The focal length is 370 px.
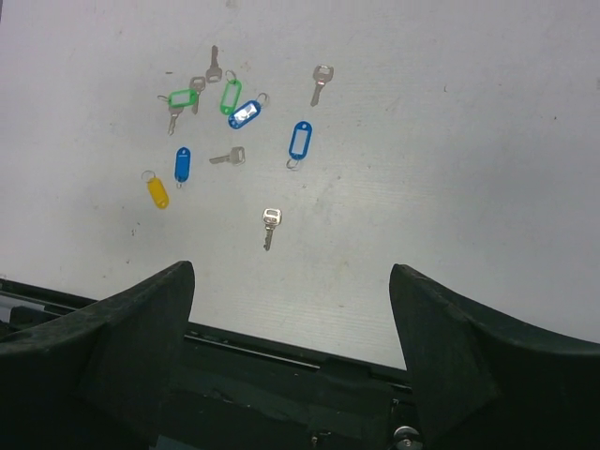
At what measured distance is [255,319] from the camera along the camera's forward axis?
465 mm

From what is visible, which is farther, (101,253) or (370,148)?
(101,253)

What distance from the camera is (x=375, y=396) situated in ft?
1.346

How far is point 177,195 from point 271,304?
20.1 cm

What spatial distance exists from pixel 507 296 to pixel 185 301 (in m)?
0.352

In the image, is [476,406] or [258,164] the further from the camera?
[258,164]

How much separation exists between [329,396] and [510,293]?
228 mm

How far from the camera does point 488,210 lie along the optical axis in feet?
1.259

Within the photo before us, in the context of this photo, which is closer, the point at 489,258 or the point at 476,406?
the point at 476,406

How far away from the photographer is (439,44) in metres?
0.411

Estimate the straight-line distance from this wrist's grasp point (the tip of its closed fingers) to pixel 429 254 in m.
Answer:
0.291

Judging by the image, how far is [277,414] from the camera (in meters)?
0.445

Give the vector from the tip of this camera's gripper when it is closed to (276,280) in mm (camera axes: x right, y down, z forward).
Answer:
(-24, 52, 309)

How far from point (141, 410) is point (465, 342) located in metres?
0.085

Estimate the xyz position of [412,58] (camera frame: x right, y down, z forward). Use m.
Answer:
(0.131, -0.189, 0.419)

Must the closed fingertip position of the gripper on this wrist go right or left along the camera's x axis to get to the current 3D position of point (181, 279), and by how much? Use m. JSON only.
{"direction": "left", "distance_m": 0.039}

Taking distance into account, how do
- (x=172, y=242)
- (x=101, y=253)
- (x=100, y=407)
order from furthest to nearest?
(x=101, y=253) → (x=172, y=242) → (x=100, y=407)

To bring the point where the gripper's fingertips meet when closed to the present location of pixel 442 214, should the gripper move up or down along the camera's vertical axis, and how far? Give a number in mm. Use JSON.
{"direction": "up", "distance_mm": 29}

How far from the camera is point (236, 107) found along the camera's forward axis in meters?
0.491

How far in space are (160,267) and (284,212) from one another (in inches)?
7.86

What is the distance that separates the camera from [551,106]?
37.1 cm

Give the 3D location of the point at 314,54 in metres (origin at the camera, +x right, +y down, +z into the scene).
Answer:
(0.021, -0.211, 0.459)

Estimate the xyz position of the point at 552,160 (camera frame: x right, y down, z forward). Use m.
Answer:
(0.256, -0.063, 0.367)

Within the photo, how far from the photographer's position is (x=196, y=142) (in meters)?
0.509

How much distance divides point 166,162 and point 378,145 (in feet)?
0.973

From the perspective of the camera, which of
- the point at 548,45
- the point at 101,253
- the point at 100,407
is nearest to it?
the point at 100,407

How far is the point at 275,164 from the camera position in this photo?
0.468 meters
